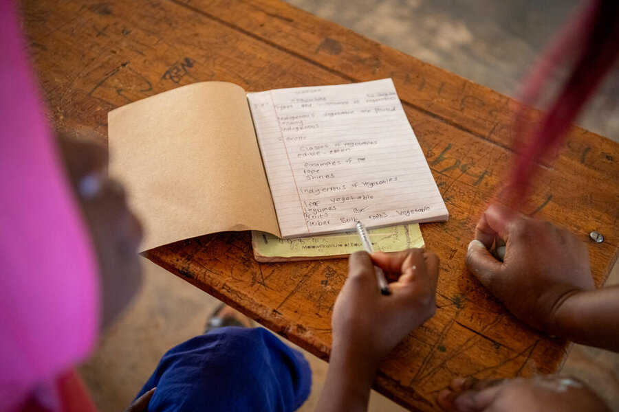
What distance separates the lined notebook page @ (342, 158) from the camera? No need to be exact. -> Depth: 74 centimeters.
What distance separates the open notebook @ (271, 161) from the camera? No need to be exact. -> Depth: 73 centimeters.
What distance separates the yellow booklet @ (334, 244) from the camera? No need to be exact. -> Depth: 68 centimeters.
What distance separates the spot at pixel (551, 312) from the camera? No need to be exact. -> Depth: 62 centimeters.
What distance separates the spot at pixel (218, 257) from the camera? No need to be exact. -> Depth: 67 centimeters.
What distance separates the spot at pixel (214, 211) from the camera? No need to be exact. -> Depth: 67 centimeters.
